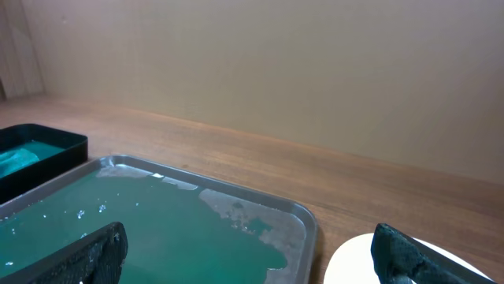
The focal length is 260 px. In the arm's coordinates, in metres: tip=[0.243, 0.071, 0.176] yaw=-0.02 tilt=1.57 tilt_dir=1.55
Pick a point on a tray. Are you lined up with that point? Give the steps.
Tray: pixel (289, 219)
Spot straight below the gripper: below the picture
Offset right in the picture: about 0.070 m
Offset up in the picture: about 0.219 m
Picture right, in the arm's axes = (cos(yaw), sin(yaw)) = (cos(-0.02), sin(-0.02)) = (1.000, -0.020)
Picture up, in the arm's axes = (-sin(yaw), cos(yaw)) = (0.020, 1.000)
Move = offset right * picture right + offset up * picture up = 0.070 * (1.000, -0.020) + 0.219 * (0.020, 1.000) = (0.074, 0.218) m
Target = tip + move = (0.243, 0.071) + (0.074, 0.218) = (0.317, 0.289) m
Length of the move = sqrt(0.074^2 + 0.218^2) = 0.230 m
Lined up (within 0.02 m)? 0.230 >= 0.02, so no
